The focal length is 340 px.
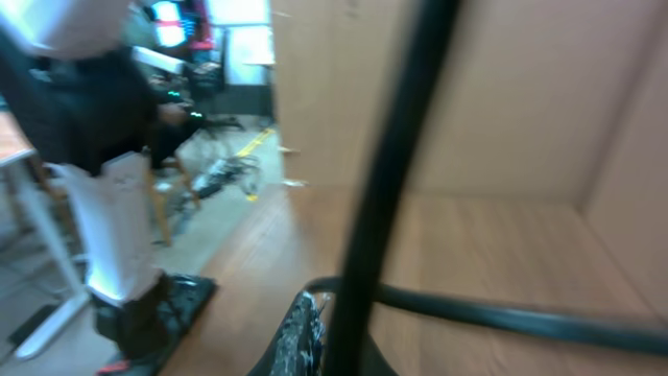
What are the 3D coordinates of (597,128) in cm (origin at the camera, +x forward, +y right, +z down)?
(75.3, 59.9, -12.9)

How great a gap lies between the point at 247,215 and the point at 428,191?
0.479 metres

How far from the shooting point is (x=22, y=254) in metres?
2.102

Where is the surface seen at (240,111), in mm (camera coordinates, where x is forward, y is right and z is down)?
(4249, -1134, -946)

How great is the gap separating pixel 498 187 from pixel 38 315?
2152 millimetres

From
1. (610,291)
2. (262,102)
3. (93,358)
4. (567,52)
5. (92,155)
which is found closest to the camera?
(92,155)

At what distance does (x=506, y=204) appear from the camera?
85.9 cm

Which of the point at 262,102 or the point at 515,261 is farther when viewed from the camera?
the point at 262,102

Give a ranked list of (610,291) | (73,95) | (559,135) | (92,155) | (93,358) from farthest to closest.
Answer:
(93,358)
(559,135)
(610,291)
(92,155)
(73,95)

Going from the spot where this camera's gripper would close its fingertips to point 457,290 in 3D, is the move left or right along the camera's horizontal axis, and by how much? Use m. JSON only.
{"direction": "right", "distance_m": 0.229}

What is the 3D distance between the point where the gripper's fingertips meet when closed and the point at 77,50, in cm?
29.1

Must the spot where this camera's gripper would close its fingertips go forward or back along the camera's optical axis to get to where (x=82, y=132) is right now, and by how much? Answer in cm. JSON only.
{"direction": "forward", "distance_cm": 18.6}

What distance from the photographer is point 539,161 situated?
81.7 centimetres

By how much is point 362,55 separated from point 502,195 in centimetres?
50.5

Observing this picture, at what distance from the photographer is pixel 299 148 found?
0.927 meters

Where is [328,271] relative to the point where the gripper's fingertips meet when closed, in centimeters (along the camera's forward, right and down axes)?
(56.9, -0.5, 13.0)

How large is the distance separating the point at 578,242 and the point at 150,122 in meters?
0.828

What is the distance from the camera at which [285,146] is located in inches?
36.77

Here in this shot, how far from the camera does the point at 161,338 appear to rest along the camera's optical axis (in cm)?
48.4

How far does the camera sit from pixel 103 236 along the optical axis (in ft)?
1.183

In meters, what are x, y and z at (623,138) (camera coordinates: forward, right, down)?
(0.695, 0.607, -0.100)

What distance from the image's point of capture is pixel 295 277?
651 millimetres

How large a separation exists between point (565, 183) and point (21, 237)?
3.043 m

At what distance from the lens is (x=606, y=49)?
0.683 meters

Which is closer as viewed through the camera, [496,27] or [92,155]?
[92,155]

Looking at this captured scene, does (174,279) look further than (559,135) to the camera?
No

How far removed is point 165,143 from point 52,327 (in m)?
1.085
